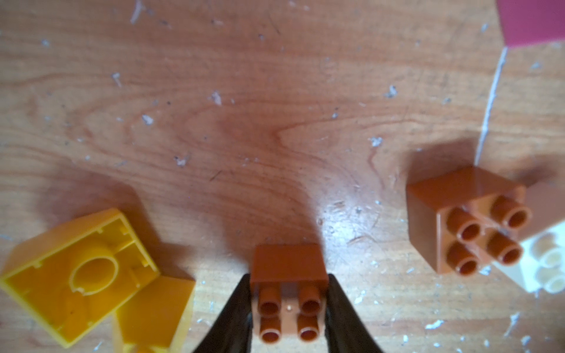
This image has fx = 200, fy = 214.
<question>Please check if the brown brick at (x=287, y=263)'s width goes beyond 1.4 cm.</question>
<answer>Yes</answer>
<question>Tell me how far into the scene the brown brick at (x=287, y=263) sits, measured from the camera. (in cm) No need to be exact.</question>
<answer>9</answer>
